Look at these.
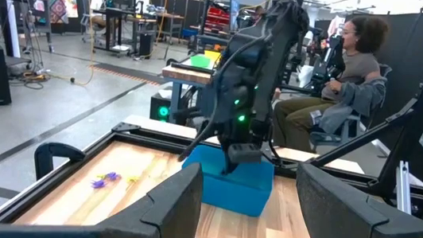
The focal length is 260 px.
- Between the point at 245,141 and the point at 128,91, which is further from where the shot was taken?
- The point at 128,91, by depth.
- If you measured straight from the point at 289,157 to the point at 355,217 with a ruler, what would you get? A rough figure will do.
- The distance is about 72 centimetres.
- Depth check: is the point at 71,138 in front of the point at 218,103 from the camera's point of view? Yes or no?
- No
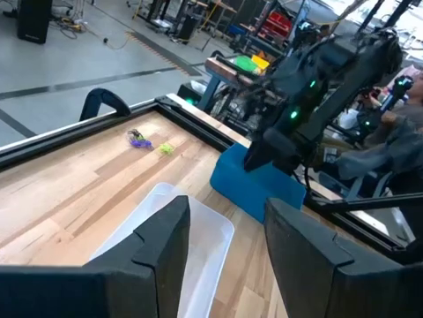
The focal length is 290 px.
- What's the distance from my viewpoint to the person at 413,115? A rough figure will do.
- Maybe 162 centimetres.
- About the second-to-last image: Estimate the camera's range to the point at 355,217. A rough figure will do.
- Close to 6 centimetres.
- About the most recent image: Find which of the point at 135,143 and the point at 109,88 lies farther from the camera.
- The point at 109,88, by depth.
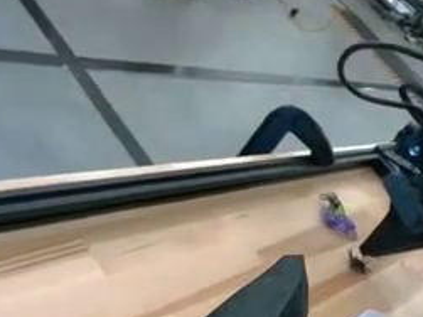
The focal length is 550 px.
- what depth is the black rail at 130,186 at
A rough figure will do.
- The depth is 47 centimetres.
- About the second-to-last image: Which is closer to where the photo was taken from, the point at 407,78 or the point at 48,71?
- The point at 407,78 is nearer.
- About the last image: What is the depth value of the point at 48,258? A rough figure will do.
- The point at 48,258 sits about 39 centimetres away.
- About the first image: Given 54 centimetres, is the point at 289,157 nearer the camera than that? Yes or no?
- No
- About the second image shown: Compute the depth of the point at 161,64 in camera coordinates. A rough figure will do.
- Looks like 413 centimetres.
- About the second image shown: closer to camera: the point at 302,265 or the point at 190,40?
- Looks like the point at 302,265.
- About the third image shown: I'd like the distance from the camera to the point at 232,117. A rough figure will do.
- It's roughly 254 centimetres from the lens.
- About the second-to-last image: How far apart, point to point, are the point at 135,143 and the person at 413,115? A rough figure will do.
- Just about 167 centimetres.
